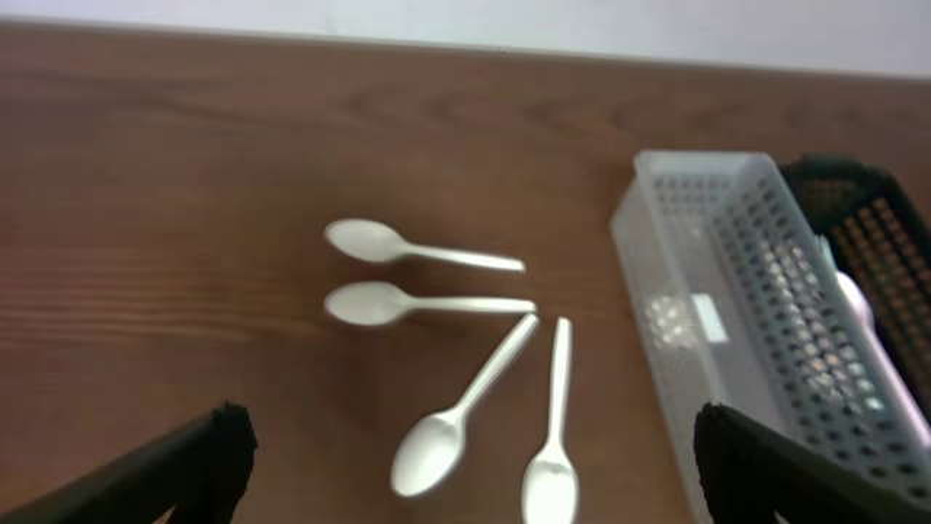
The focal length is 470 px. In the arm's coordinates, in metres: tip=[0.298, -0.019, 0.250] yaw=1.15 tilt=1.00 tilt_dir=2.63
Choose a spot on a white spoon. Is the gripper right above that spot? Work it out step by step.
White spoon: at (431, 449)
Going straight down, the gripper lands at: (407, 508)
Offset right in the picture ≈ 0.014 m
Offset up in the picture ≈ 0.038 m
Picture right, in the arm's axes = (cos(yaw), sin(yaw)) = (cos(1.15), sin(1.15)) = (0.408, 0.913)
Picture up, in the arm's axes = (-sin(yaw), cos(yaw)) = (-0.913, 0.408)
Move = offset right × picture right + offset up × picture up = 0.014 × (0.408, 0.913) + 0.038 × (-0.913, 0.408) = (-0.029, 0.028) m
Target = tip + move = (0.298, -0.019) + (-0.029, 0.028) = (0.269, 0.009) m
Distance to move = √((-0.029)² + 0.028²) = 0.040 m
Lined up (within 0.02 m)? 0.040 ≥ 0.02, so no
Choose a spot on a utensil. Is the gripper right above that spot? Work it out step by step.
Utensil: at (367, 303)
Going straight down, the gripper lands at: (407, 508)
Offset right in the picture ≈ -0.043 m
Offset up in the picture ≈ 0.146 m
Picture right, in the arm's axes = (cos(yaw), sin(yaw)) = (cos(1.15), sin(1.15)) = (0.408, 0.913)
Picture up, in the arm's axes = (-sin(yaw), cos(yaw)) = (-0.913, 0.408)
Move = offset right × picture right + offset up × picture up = -0.043 × (0.408, 0.913) + 0.146 × (-0.913, 0.408) = (-0.151, 0.020) m
Target = tip + move = (0.298, -0.019) + (-0.151, 0.020) = (0.147, 0.001) m
Distance to move = √((-0.151)² + 0.020²) = 0.152 m
Lined up (within 0.02 m)? 0.152 ≥ 0.02, so no
